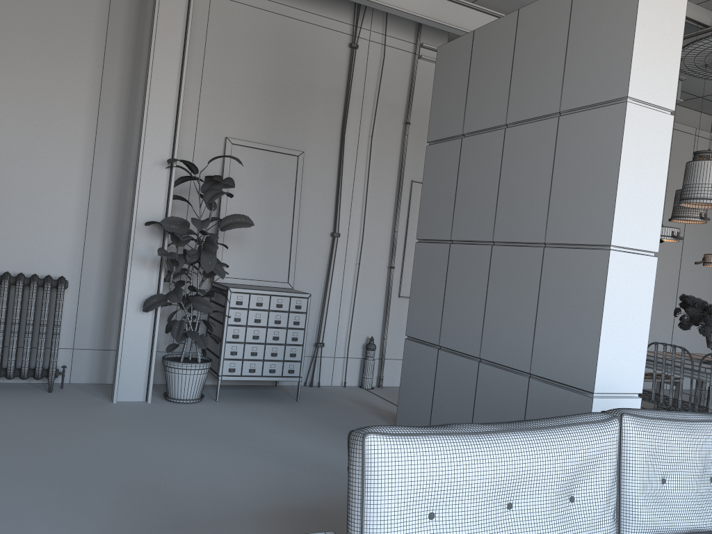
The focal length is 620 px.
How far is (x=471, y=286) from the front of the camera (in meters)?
4.47

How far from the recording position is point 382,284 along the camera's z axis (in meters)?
6.90

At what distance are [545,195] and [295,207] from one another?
9.95ft

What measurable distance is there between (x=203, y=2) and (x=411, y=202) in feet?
9.76

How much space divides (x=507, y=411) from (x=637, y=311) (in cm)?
104

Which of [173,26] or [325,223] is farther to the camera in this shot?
[325,223]

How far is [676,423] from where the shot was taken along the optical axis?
230cm

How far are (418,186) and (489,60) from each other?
102 inches

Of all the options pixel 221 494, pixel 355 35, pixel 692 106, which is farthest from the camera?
pixel 692 106

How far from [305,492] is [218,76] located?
409 cm

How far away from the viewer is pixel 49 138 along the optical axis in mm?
5373

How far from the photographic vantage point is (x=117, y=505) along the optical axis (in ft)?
10.3

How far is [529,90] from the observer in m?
4.11

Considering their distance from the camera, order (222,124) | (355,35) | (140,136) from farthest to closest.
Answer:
(355,35) → (222,124) → (140,136)

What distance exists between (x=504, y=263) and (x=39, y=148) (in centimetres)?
405

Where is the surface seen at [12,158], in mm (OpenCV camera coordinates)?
(-2927, -928, 5259)

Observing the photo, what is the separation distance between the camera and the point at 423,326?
499cm

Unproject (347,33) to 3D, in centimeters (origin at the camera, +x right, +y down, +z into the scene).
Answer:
(-9, -248, 654)

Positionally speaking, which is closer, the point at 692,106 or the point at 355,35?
the point at 355,35

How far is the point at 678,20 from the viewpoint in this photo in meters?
3.52

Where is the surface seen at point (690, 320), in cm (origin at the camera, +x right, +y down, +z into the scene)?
(310, 50, 571)

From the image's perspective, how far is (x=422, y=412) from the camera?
488 centimetres
